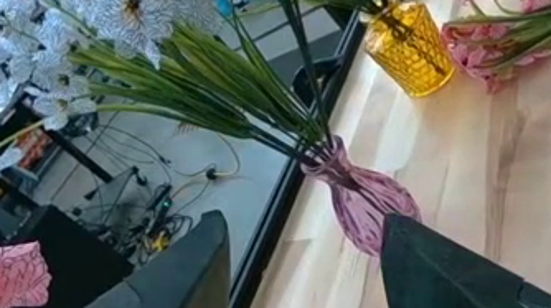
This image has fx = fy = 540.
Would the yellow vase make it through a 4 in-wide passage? yes
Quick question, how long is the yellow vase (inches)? 3.7 in
